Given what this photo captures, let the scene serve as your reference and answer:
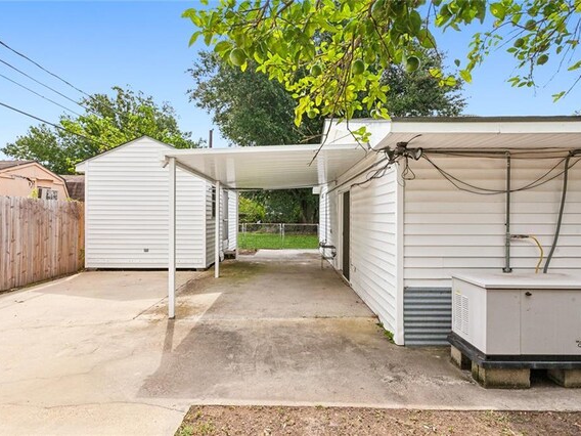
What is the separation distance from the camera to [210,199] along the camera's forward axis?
32.0ft

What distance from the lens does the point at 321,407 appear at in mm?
2577

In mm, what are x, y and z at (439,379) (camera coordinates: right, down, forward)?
(1332, 1442, 3065)

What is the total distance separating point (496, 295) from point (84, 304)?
234 inches

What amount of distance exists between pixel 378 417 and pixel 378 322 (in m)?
2.28

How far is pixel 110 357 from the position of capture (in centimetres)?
352

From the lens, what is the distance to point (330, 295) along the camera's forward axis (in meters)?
6.38

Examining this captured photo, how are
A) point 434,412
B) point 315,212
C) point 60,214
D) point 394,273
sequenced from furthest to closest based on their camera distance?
point 315,212 → point 60,214 → point 394,273 → point 434,412

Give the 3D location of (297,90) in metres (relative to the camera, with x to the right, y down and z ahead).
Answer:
(0.06, -1.13, 3.02)

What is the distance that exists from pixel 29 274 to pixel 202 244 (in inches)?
146

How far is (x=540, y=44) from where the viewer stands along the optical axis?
2.90 metres

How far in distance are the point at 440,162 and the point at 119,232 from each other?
818cm

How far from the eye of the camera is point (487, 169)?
12.7 ft

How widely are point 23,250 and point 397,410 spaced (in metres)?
7.50

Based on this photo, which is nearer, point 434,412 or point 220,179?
point 434,412

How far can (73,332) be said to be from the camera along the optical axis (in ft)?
14.2

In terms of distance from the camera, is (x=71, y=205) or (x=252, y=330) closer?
(x=252, y=330)

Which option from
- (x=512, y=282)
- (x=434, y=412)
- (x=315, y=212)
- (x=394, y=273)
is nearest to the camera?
(x=434, y=412)

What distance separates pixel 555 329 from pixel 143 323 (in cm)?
461

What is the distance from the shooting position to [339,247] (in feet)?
29.8

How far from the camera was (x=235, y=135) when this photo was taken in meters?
17.9

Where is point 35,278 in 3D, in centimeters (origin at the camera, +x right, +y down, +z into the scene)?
(-540, 129, 721)

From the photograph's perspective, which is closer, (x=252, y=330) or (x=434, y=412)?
(x=434, y=412)
